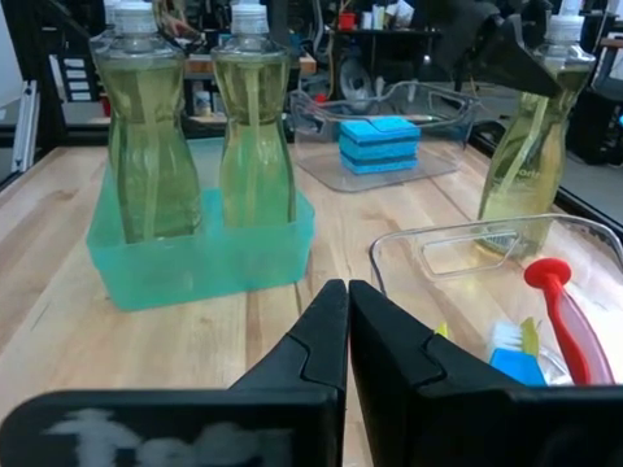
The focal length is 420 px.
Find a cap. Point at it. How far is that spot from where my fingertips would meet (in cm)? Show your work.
Where the fingertips would meet: pixel (359, 306), depth ≈ 10.9 cm
Cap: pixel (134, 20), depth ≈ 29.2 cm
Forward = object depth - fingertip depth = 29.2 - 10.9 = 18.3 cm
Right of the fingertips ≈ -13.8 cm
Down from the fingertips ≈ -16.8 cm
Distance = √(forward² + right² + down²) = √(18.3² + (-13.8)² + (-16.8)²) = 28.4 cm
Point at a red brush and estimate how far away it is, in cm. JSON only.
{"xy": [547, 276], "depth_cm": 28.6}
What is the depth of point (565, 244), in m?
0.467
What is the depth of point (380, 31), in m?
3.160
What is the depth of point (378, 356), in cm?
7.6
